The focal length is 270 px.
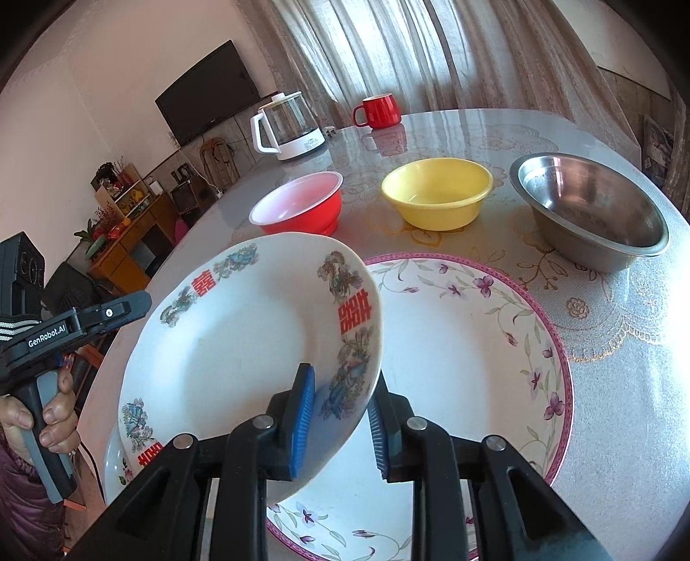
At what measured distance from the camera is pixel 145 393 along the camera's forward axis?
0.485 feet

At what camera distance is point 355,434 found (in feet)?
0.47

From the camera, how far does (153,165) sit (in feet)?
6.88

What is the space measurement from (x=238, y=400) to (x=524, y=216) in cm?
30.5

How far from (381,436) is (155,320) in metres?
0.20

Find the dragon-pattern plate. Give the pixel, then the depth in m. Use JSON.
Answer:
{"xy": [242, 345], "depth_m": 0.178}

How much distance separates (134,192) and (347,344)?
11.524 feet

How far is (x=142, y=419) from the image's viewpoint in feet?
0.43

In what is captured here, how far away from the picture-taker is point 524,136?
1.128 feet

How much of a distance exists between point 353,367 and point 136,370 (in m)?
0.17

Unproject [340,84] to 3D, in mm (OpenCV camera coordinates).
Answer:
(6, -1440, 1322)

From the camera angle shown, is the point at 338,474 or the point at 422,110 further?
the point at 422,110

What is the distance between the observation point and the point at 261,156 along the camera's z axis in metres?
1.96

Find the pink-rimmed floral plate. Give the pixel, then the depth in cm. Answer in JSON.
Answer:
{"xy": [483, 345], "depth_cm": 15.0}

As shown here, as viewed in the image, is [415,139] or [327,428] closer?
[327,428]

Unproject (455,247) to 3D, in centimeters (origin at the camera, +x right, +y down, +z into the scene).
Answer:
(10.5, -4.9, 22.2)

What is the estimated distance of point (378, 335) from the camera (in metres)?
0.11

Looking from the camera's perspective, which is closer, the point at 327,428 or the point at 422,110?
the point at 327,428

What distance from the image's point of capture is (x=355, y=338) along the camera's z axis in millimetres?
128
